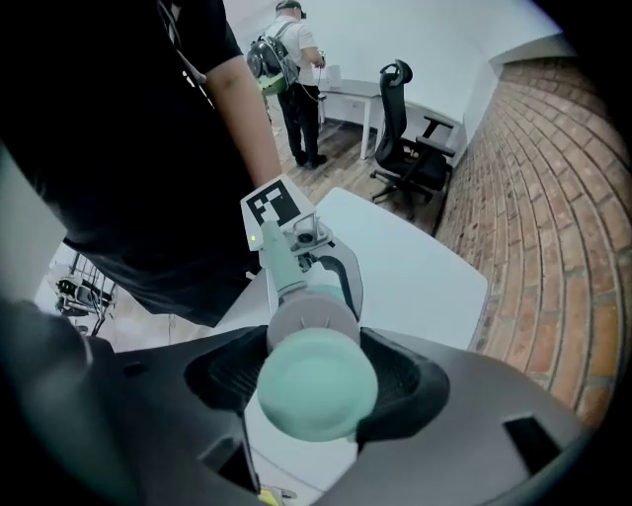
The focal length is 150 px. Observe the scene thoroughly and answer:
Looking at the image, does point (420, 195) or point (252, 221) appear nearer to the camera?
point (252, 221)

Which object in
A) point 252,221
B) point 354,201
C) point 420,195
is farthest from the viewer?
point 420,195

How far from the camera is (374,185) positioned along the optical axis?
4.560ft

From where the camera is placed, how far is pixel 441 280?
327mm

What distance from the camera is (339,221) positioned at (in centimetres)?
43.9

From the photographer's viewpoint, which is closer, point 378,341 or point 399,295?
point 378,341

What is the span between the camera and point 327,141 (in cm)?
179.9

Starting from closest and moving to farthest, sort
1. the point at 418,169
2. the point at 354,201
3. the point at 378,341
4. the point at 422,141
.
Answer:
1. the point at 378,341
2. the point at 354,201
3. the point at 422,141
4. the point at 418,169

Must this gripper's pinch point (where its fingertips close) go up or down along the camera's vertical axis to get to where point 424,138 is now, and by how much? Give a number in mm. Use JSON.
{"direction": "up", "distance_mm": 742}

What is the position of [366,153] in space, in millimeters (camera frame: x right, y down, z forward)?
(688, -1310, 1602)

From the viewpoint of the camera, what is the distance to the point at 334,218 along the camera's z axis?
44.5cm

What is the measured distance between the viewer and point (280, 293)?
94mm

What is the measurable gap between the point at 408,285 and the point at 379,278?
0.259 ft

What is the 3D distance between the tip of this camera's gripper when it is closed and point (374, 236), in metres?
0.37

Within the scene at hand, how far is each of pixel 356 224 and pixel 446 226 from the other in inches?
37.47

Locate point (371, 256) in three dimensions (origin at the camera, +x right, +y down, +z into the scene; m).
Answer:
(0.160, -0.002, 0.385)

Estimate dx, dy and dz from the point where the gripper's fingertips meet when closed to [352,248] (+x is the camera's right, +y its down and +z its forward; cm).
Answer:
(11.6, -7.7, 29.7)

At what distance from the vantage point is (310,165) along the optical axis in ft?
5.36

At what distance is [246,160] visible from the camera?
0.22 m

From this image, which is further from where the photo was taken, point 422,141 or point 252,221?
point 422,141

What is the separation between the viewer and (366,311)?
33.7 centimetres

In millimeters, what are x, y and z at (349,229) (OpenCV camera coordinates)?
(107, -80, 425)

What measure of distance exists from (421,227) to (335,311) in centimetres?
143.8

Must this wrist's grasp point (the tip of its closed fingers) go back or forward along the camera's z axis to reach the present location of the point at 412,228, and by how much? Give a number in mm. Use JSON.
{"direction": "forward", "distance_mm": 288}

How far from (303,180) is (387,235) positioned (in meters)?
1.44

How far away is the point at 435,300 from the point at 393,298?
0.12 meters

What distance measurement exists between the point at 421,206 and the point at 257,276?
5.087 ft
